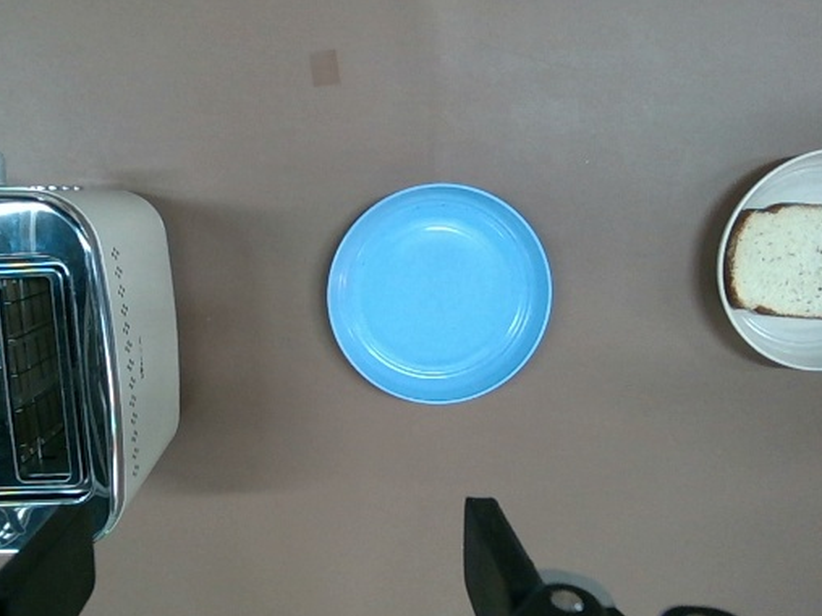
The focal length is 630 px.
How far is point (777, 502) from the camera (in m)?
0.605
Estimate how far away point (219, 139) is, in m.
0.565
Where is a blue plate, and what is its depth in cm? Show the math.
Position in the image: (440, 275)
Edge pixels: (327, 294), (550, 294)
Apparent size = 550 − 327 = 223 px
Actual size ≈ 19.9 cm
Depth = focal length × actual size / apparent size = 630 × 19.9 / 223 = 56.2 cm
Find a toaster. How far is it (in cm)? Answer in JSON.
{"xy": [63, 264], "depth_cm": 39.7}
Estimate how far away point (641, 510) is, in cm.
60.8
